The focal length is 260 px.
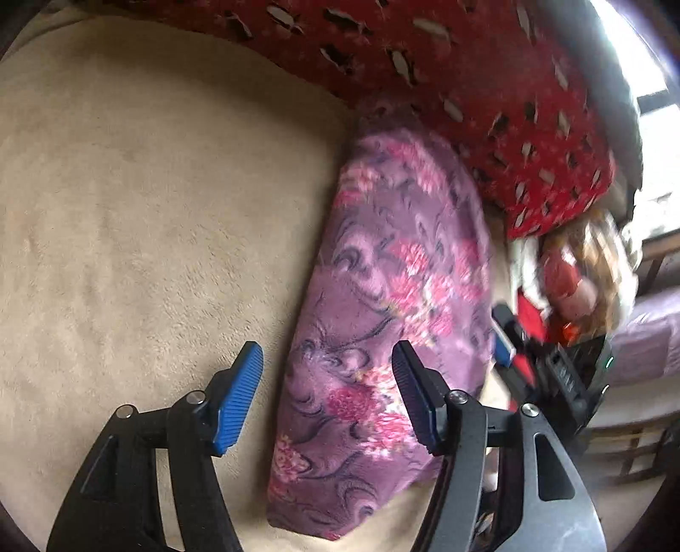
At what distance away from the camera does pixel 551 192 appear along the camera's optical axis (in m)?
0.309

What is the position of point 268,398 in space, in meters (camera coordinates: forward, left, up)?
(0.147, 0.041, -0.075)

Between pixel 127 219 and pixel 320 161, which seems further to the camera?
pixel 320 161

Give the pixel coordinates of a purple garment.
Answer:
[383, 306]

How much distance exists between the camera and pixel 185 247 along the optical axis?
0.130 meters

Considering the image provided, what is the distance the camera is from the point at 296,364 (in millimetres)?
139

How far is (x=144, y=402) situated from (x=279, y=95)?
0.256 metres

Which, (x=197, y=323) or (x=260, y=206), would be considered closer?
(x=197, y=323)

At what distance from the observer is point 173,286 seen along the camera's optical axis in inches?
4.84

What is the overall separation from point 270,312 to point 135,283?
0.083m

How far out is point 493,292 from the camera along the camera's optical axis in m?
0.304

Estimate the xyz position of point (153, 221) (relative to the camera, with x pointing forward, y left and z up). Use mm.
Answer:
(119, 103, 32)

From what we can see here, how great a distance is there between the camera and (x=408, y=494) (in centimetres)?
17.5

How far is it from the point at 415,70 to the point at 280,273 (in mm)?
258

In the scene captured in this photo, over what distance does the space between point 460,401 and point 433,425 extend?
0.012 metres

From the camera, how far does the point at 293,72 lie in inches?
8.81

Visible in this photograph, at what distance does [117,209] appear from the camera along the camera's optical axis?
0.106m

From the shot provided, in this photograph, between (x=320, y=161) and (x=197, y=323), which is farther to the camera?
(x=320, y=161)
